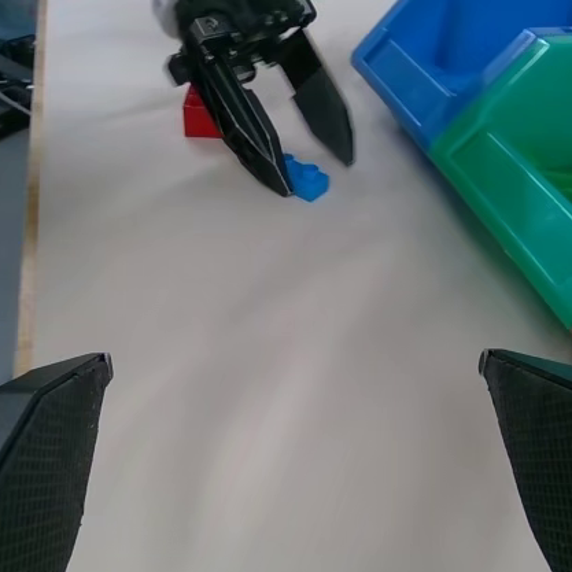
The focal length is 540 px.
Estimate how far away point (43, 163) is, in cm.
28.3
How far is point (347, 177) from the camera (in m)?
0.287
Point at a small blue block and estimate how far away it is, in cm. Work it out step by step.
Position in the image: (310, 181)
Endpoints: (296, 195), (310, 163)
Apparent span = √((310 − 296)² + (195 − 163)²) = 35 px
Real span ≈ 1.7 cm
Distance from the camera = focal length × real span / apparent span = 540 × 1.7 / 35 = 26.2 cm
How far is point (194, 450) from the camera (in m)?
0.175
